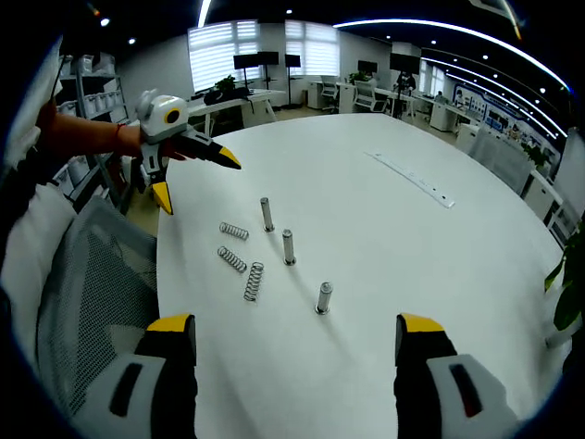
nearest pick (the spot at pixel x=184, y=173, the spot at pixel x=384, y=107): The spot at pixel x=184, y=173.
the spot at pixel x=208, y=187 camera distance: 0.43 m.
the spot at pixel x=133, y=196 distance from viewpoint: 1.96 m.
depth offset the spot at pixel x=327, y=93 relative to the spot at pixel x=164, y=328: 3.71 m.
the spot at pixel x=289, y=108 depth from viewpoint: 4.47 m.
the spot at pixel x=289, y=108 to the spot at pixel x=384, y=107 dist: 2.45 m.
